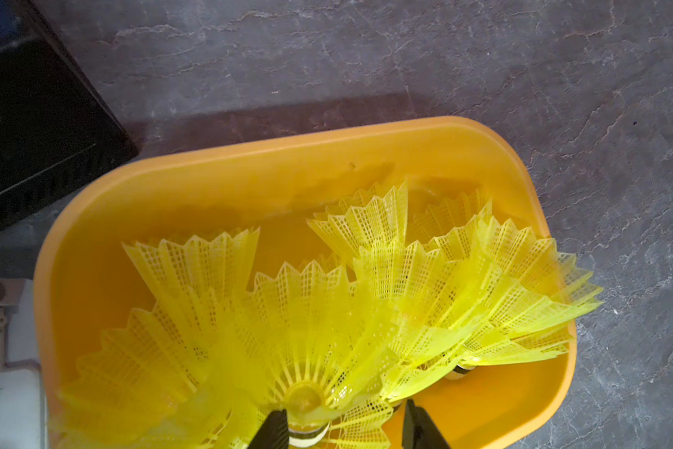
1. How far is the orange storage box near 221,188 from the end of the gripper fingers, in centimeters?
The gap is 11.9 cm.
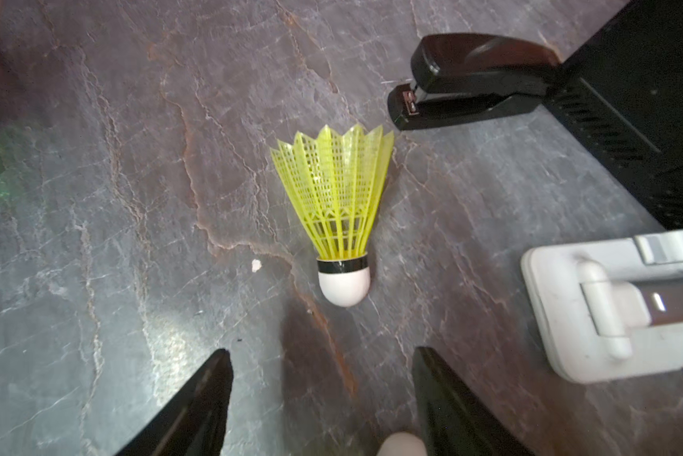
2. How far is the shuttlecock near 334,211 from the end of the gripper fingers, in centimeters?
The gap is 5.7 cm.
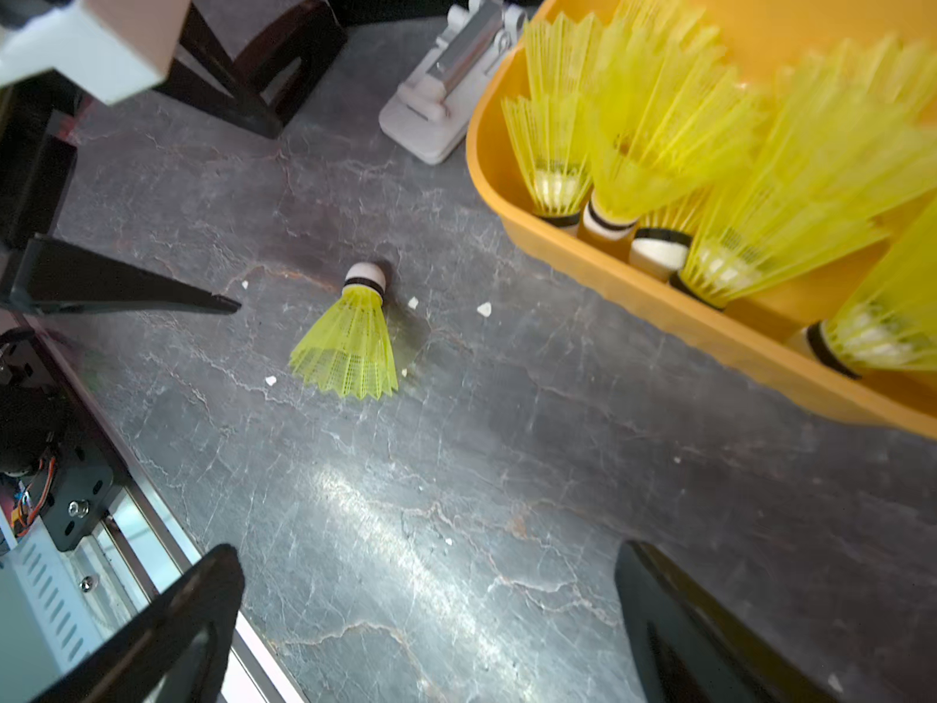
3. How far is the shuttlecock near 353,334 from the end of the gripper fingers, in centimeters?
The gap is 14.7 cm.
